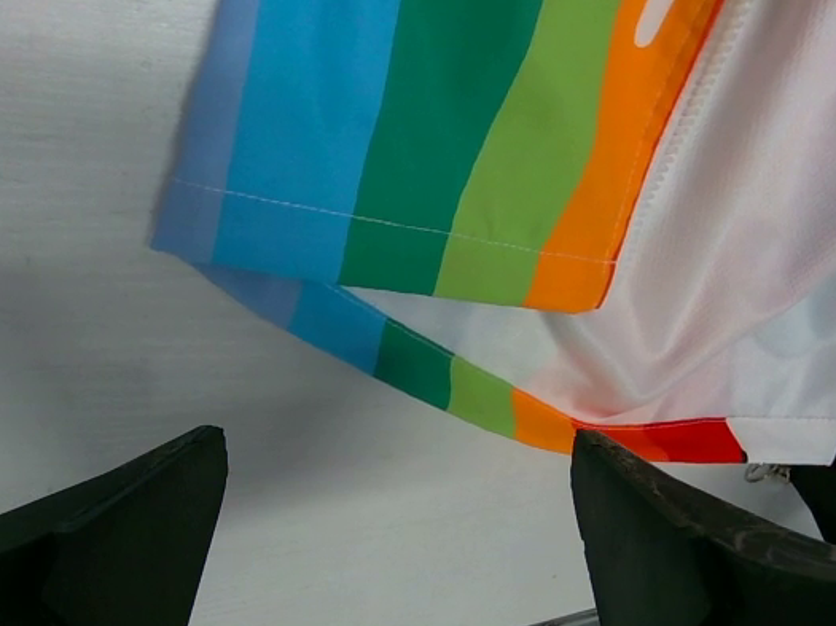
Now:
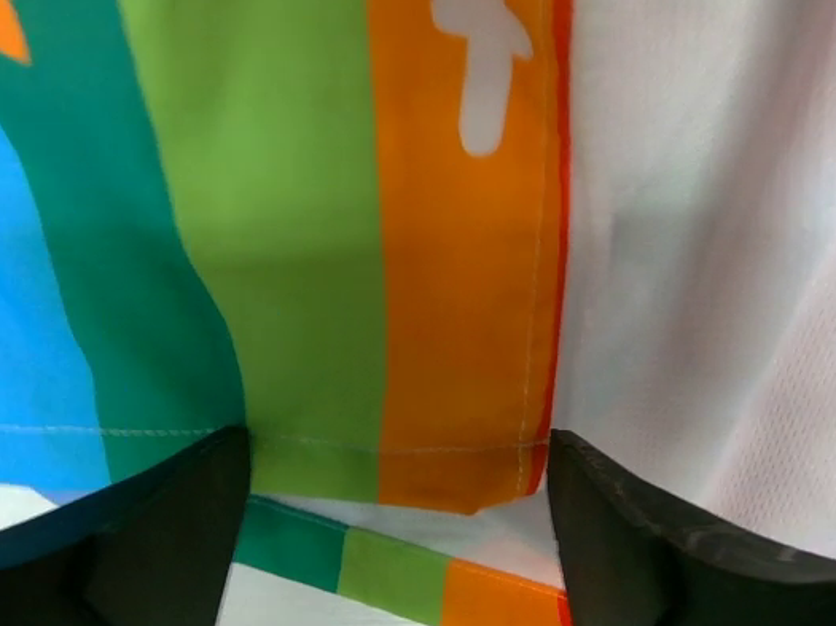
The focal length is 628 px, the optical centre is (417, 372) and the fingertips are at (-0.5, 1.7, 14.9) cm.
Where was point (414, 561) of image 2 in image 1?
[491, 387]
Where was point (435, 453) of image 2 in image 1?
[566, 258]
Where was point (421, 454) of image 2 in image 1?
[559, 258]
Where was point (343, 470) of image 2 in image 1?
[502, 272]
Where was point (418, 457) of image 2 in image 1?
[557, 261]
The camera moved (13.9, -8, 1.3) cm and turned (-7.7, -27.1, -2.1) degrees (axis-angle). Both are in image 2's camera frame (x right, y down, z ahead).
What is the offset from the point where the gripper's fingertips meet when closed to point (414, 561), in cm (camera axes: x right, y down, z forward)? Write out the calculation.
In image 1: (491, 387)
Lens distortion: small
Without the rotation = (491, 387) rotated by (7.7, 27.1, 2.1) degrees = (841, 305)
Shift in x = 841 − 414 = 427 px
Pixels from centre = 841 − 417 = 424 px
Depth = (focal length × move right − pixels from centre × move ahead) / shift = (628 × 13.9 − 424 × 1.3) / 427 = (8729.2 − 551.2) / 427 = 8178 / 427 = 19.2 cm
Right of the camera = (x − centre x) × depth / focal length = (414 − 417) × 19.2 / 628 = -0.1 cm
Down from the camera = (y − centre y) × depth / focal length = (561 − 372) × 19.2 / 628 = 5.8 cm
From the fingertips = (right, down, depth) − fingertips = (-0.1, 5.8, 19.2) − (-0.5, 1.7, 14.9) = (0.4, 4.1, 4.3) cm
Between the fingers? no
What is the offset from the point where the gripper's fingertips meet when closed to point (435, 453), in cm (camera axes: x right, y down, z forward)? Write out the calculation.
In image 1: (566, 258)
Lens distortion: small
Without the rotation = (566, 258) rotated by (7.7, 27.1, 2.1) degrees = (977, 134)
Shift in x = 977 − 435 = 542 px
Pixels from centre = 977 − 417 = 560 px
Depth = (focal length × move right − pixels from centre × move ahead) / shift = (628 × 13.9 − 560 × 1.3) / 542 = (8729.2 − 728) / 542 = 8001.2 / 542 = 14.8 cm
Right of the camera = (x − centre x) × depth / focal length = (435 − 417) × 14.8 / 628 = 0.4 cm
Down from the camera = (y − centre y) × depth / focal length = (453 − 372) × 14.8 / 628 = 1.9 cm
From the fingertips = (right, down, depth) − fingertips = (0.4, 1.9, 14.8) − (-0.5, 1.7, 14.9) = (0.9, 0.2, -0.1) cm
Between the fingers? yes
